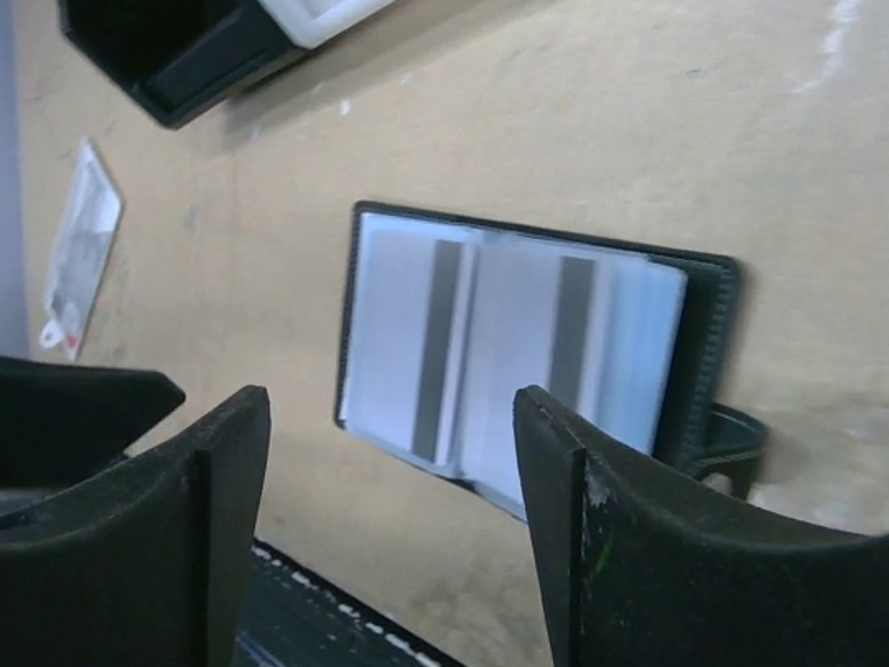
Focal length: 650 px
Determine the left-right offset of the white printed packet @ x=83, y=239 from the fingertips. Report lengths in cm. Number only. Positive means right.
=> -24.4
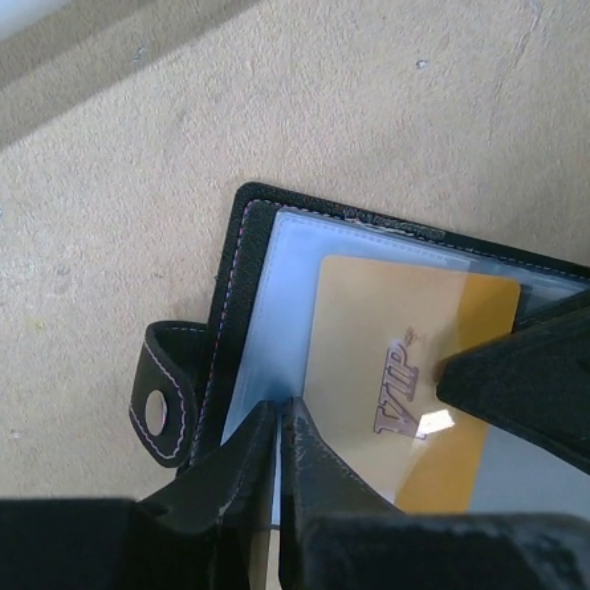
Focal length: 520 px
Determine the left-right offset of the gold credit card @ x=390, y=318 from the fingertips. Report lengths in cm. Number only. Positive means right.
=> 3.1
